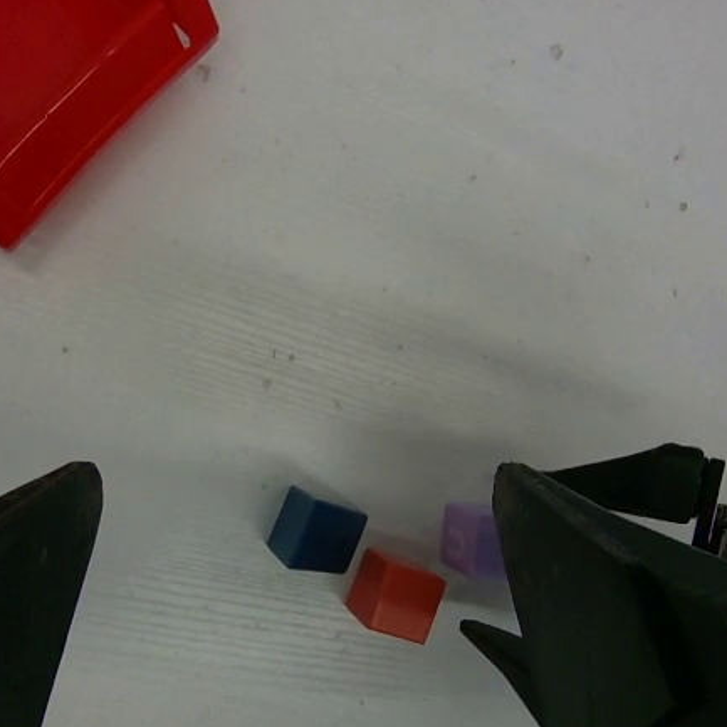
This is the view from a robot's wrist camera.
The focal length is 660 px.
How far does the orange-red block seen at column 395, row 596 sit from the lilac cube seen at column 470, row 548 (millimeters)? Measured in 3D, the distance from the lilac cube seen at column 470, row 548 to the orange-red block seen at column 395, row 596 is 44 millimeters.
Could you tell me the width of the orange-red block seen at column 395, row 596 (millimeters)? For the orange-red block seen at column 395, row 596, the width is 38 millimeters.
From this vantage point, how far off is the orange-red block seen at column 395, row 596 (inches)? Along the camera's viewing axis, the orange-red block seen at column 395, row 596 is 10.9 inches out.
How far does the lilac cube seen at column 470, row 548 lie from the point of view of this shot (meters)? The camera is separated from the lilac cube seen at column 470, row 548 by 0.296 meters.
